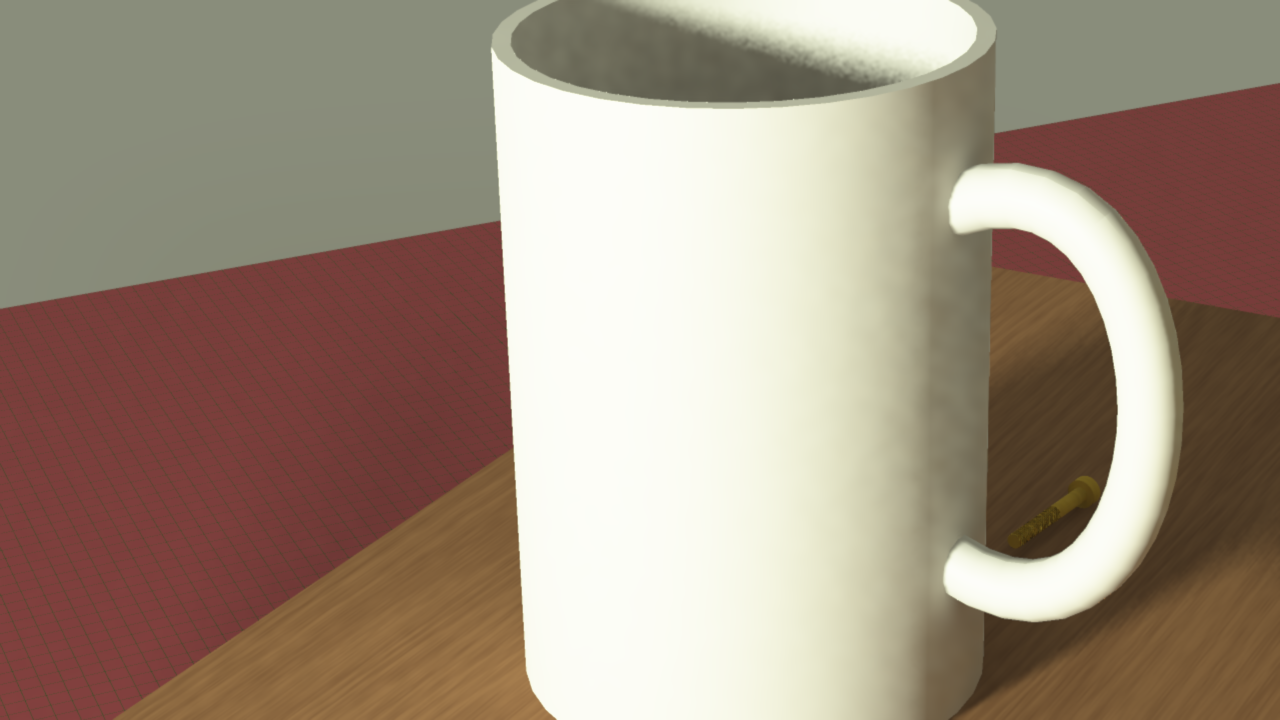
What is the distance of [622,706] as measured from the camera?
432 mm

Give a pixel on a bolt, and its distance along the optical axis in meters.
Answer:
[1075, 497], 0.508 meters

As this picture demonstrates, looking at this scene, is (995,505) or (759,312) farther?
(995,505)

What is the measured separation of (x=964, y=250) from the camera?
412 mm

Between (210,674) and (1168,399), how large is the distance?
17.4 centimetres

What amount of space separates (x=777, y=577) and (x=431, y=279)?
472.4 centimetres

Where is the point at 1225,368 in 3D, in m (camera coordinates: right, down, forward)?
(0.125, 0.002, 0.571)

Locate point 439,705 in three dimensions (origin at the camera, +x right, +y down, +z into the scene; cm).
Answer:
(-3.4, 5.8, 45.3)

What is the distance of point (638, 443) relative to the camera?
411 mm

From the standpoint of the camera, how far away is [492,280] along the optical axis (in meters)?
5.10

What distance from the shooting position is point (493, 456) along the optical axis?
4378 millimetres

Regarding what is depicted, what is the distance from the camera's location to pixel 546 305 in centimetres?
41.5

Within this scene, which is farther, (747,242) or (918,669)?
(918,669)

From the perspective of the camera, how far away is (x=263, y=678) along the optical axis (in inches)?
18.23

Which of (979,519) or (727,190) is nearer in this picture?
(727,190)

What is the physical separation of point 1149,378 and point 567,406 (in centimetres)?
9.0

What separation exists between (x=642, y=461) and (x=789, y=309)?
0.114ft

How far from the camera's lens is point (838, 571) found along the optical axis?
41.7 centimetres
